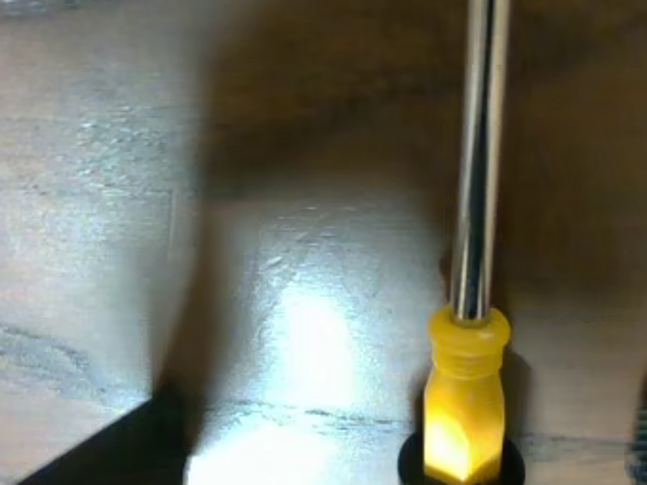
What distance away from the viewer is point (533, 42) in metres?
0.07

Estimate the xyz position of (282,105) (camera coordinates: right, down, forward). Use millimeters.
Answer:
(-5, -17, 75)

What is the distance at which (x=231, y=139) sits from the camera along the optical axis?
78mm

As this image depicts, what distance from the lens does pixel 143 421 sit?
0.285ft

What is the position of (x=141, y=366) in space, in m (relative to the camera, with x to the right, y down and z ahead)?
(-0.026, 0.018, 0.096)

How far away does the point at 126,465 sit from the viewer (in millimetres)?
81

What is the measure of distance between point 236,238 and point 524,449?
2.21 inches

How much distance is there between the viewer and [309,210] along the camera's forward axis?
0.08 metres

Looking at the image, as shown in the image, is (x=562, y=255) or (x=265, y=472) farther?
(x=265, y=472)

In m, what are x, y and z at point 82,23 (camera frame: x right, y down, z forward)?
(-0.027, -0.025, 0.074)

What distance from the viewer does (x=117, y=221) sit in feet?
0.28

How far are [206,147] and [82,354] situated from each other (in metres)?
0.04

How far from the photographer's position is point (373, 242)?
0.270 ft

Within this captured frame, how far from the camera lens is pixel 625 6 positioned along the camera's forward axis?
2.56 inches

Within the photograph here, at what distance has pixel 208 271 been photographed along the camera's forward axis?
8.7cm

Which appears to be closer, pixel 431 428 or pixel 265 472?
pixel 431 428

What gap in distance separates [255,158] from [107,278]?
2.8 centimetres

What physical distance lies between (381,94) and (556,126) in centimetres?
2.2

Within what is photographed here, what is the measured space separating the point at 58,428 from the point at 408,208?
6.7cm

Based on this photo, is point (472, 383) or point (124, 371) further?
point (124, 371)
